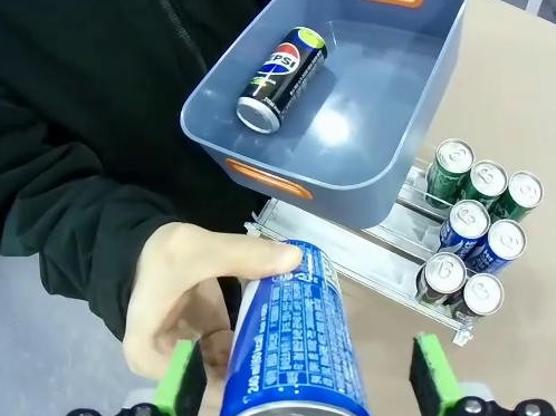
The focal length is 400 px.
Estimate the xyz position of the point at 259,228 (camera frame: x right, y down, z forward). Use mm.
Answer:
(-30, 32, 648)

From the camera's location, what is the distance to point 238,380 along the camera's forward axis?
0.391 feet

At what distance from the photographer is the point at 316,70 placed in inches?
16.49

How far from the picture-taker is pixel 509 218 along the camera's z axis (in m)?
0.48

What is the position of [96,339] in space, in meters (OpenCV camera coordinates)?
(-0.805, 0.568, 1.575)

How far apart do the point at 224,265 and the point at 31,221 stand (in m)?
0.22

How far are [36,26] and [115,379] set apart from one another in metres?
1.54

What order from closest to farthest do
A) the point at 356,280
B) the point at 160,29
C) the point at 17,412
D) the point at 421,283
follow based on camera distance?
the point at 160,29, the point at 421,283, the point at 356,280, the point at 17,412

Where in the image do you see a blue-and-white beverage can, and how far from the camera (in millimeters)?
[290,367], 115 millimeters

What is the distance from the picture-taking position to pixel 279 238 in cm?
63.7

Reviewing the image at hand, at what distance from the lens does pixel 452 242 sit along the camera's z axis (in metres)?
0.48

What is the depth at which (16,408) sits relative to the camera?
1.50 metres

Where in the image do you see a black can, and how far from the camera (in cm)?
[281, 79], 38.5 cm

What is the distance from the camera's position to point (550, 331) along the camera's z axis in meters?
0.50

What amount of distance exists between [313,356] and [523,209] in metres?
0.45

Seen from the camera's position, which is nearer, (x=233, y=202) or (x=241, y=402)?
(x=241, y=402)

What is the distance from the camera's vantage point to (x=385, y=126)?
390 millimetres

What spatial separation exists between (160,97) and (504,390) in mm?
622

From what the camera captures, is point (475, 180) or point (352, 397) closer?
point (352, 397)
